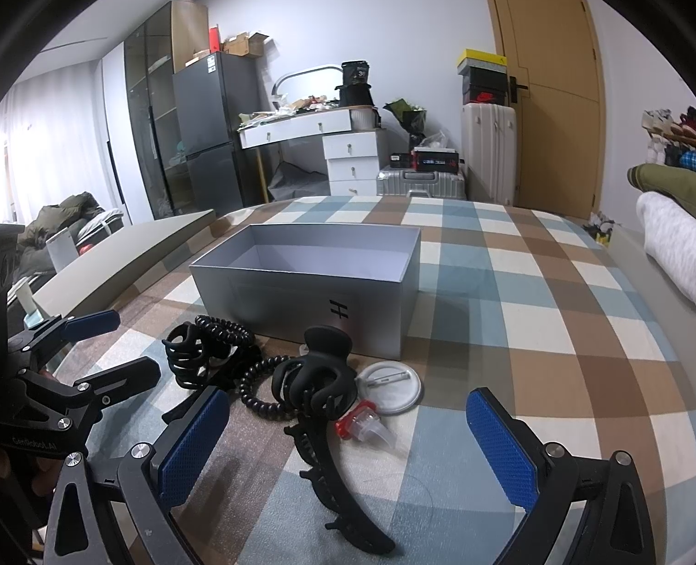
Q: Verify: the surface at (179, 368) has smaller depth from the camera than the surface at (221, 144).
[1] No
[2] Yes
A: [2] Yes
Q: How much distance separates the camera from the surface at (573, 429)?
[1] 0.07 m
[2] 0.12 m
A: [2] 0.12 m
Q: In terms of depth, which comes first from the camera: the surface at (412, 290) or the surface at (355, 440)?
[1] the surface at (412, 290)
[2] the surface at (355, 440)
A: [2] the surface at (355, 440)
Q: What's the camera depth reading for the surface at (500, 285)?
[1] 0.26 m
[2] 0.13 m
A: [1] 0.26 m
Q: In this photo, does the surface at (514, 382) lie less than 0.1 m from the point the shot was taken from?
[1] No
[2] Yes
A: [1] No
